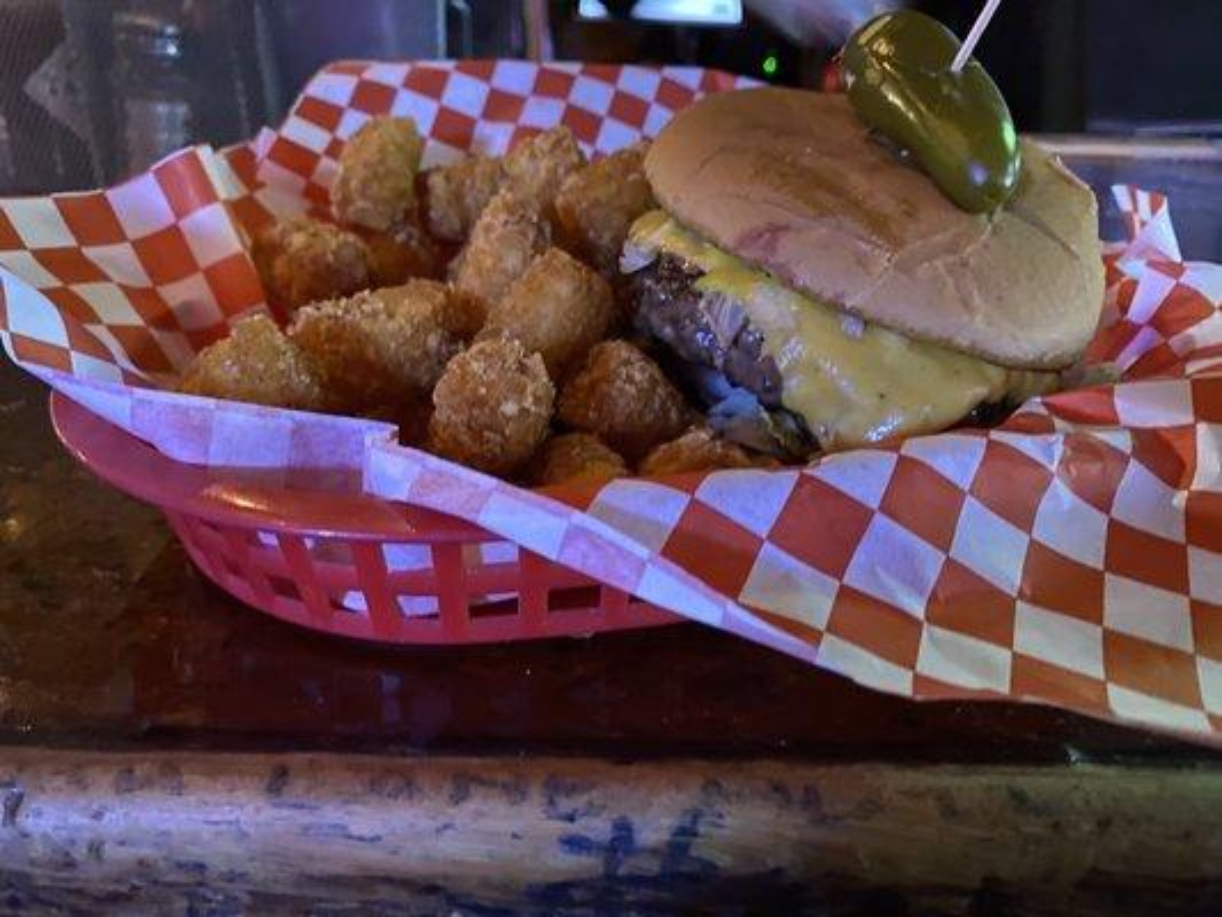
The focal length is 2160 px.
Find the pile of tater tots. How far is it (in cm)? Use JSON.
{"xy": [471, 315], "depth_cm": 55.3}
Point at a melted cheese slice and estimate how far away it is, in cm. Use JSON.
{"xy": [842, 354], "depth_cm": 50.6}
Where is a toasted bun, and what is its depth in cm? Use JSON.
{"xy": [883, 225], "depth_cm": 50.7}
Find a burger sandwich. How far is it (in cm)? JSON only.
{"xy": [851, 276], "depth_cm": 50.1}
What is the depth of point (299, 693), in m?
0.460
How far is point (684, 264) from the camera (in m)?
0.525
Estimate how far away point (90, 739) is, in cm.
44.7
